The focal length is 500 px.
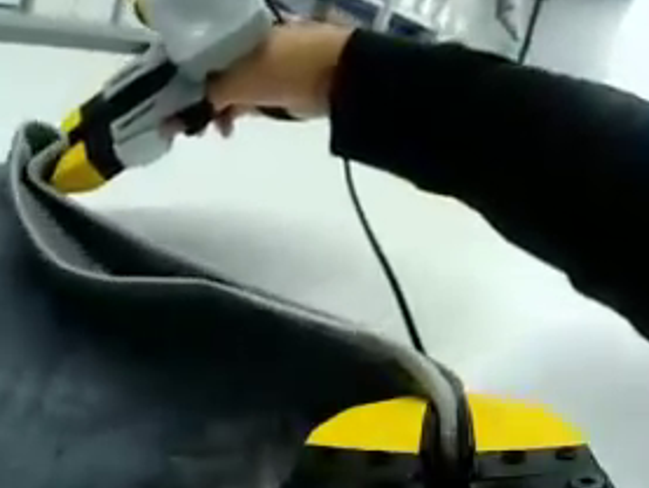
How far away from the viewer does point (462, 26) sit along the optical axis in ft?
15.03

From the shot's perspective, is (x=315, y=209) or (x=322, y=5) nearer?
(x=315, y=209)

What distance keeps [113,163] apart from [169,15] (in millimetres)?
97

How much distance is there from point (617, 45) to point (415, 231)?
5.42m

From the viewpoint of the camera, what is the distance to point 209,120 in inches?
11.94

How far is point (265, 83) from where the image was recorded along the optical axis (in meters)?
0.29

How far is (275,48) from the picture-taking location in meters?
0.29

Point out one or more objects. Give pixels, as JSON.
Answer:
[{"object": "black cable", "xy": [378, 252]}]

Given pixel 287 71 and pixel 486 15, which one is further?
pixel 486 15

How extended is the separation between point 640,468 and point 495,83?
9.11 inches

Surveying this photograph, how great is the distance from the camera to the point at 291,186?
0.54 m

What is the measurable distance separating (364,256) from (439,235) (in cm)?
13.2

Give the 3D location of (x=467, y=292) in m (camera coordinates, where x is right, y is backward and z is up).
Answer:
(0.116, -0.398, -0.041)

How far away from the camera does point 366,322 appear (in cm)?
32.1

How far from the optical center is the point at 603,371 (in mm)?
315

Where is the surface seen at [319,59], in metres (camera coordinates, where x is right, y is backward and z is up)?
(-0.006, -0.284, 0.109)

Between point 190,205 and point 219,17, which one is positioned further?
point 190,205

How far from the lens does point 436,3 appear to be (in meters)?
3.89
